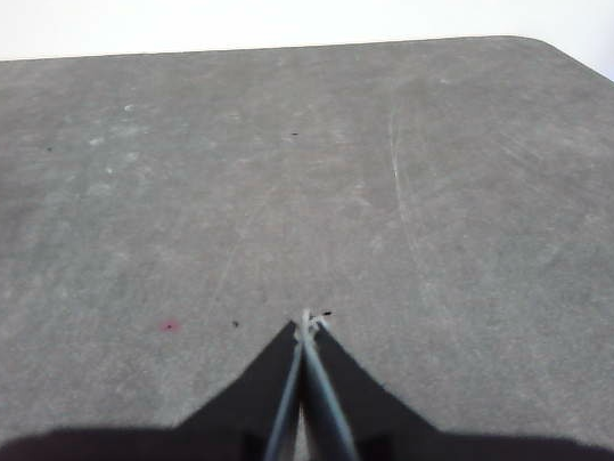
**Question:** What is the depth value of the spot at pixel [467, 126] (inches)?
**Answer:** 19.7 inches

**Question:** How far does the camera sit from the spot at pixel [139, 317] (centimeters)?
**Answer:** 29.5 centimeters

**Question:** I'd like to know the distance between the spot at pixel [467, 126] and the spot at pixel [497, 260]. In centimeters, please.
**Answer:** 21.0 centimeters

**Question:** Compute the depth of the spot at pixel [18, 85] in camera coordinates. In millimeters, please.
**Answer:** 617 millimeters

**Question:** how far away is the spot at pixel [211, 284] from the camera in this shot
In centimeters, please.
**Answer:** 31.8 centimeters

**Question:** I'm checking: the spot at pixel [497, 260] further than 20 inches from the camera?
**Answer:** no

